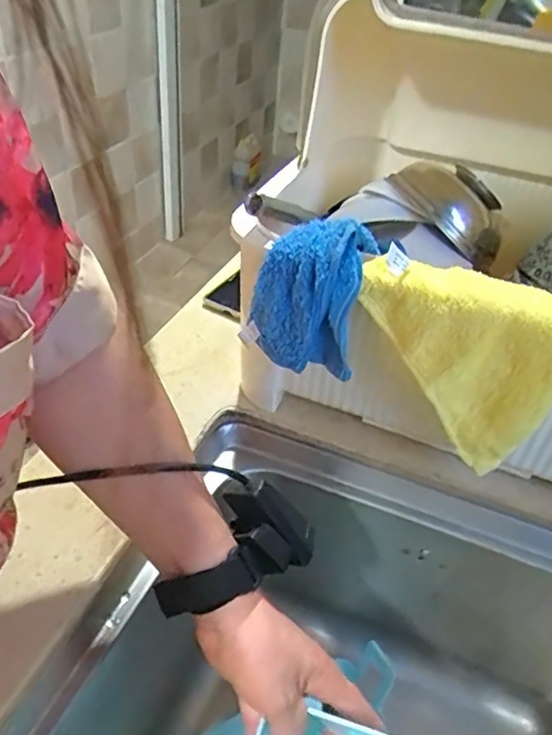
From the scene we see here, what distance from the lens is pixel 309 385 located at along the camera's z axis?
534 millimetres

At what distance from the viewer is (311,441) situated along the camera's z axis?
54.8cm

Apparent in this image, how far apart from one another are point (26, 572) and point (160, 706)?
229 millimetres

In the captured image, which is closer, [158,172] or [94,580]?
[94,580]

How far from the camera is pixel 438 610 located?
22.11 inches

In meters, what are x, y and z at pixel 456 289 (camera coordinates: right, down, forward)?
(0.123, -0.053, 0.404)

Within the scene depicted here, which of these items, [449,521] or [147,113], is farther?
[147,113]

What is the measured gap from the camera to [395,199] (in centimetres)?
57.8

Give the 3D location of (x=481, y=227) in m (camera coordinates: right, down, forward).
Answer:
(0.194, -0.133, 0.561)

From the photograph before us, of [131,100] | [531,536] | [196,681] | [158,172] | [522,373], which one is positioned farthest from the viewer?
[158,172]

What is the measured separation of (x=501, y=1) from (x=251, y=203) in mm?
1494

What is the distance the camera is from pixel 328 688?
1.241 ft

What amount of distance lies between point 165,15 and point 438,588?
2105 millimetres

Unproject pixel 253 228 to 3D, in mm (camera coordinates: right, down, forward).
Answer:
(-17, -108, 462)

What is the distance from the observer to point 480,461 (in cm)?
45.4

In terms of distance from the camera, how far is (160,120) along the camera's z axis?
2.267m

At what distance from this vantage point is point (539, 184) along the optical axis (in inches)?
24.89

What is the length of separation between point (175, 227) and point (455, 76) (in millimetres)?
2023

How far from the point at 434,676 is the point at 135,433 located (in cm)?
44.8

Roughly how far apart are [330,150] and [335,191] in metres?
0.049

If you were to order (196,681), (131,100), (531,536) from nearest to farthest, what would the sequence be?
1. (531,536)
2. (196,681)
3. (131,100)

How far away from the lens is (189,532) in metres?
0.359

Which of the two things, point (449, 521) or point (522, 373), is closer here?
point (522, 373)
